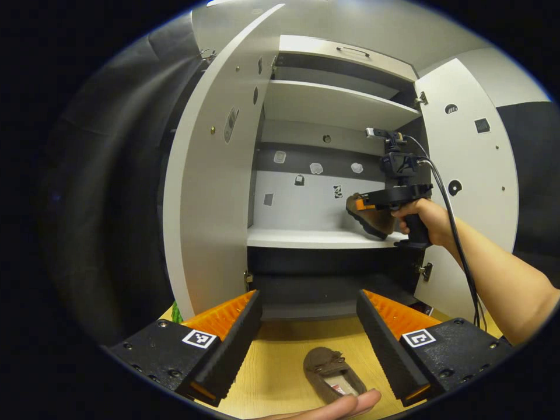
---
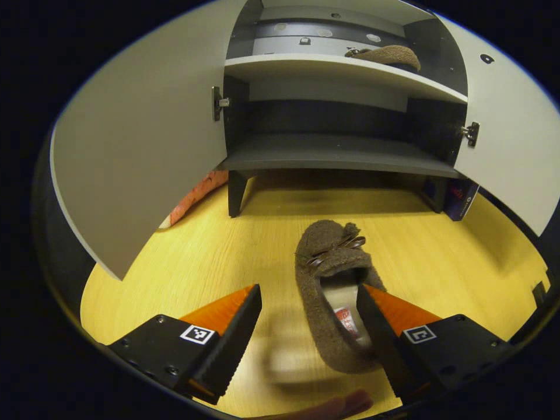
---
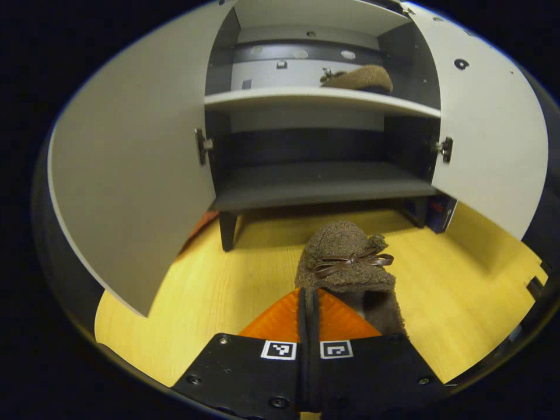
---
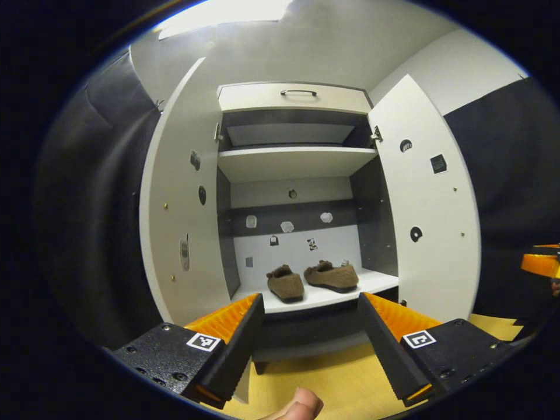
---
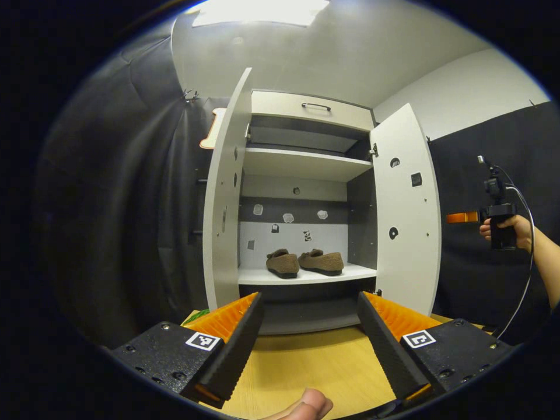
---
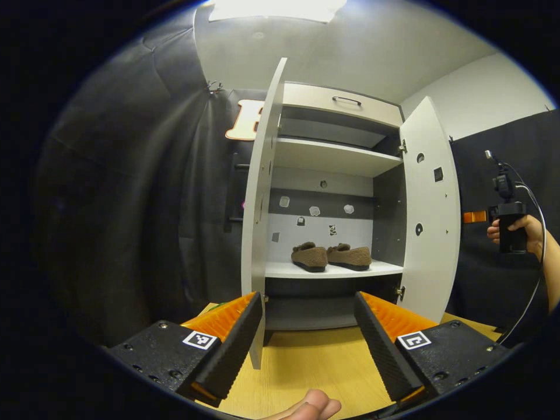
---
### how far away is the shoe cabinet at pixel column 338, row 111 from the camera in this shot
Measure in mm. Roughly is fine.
549

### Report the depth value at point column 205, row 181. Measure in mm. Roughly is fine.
844

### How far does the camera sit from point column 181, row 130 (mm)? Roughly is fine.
672

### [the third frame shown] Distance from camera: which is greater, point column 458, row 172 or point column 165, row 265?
point column 458, row 172

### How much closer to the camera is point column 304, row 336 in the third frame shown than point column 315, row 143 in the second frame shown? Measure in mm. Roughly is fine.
266

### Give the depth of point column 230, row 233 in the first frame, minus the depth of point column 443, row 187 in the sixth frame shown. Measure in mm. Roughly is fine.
-106

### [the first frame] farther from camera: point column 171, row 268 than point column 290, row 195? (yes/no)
no

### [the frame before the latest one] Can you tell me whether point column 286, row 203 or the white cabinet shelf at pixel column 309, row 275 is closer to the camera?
white cabinet shelf at pixel column 309, row 275

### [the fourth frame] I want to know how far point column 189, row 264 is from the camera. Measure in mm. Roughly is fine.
239

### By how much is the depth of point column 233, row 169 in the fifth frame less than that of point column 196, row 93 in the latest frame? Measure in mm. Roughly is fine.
300

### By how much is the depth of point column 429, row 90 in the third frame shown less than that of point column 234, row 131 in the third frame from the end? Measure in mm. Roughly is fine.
366

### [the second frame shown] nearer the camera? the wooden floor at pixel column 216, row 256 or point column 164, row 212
point column 164, row 212

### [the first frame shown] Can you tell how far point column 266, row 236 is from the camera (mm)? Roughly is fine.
412

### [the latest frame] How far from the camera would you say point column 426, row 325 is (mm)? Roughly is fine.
63

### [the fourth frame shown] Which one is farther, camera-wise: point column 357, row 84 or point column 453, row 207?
point column 357, row 84

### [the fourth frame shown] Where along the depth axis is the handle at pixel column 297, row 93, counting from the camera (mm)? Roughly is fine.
481

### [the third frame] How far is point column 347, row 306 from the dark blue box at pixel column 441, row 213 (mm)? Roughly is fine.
390

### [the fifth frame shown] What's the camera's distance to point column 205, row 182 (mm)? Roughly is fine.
852

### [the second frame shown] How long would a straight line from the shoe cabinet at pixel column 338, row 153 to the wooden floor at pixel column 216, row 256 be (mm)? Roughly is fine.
268

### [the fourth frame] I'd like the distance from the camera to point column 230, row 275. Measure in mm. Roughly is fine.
527

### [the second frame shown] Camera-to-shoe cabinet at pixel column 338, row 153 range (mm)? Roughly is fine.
283

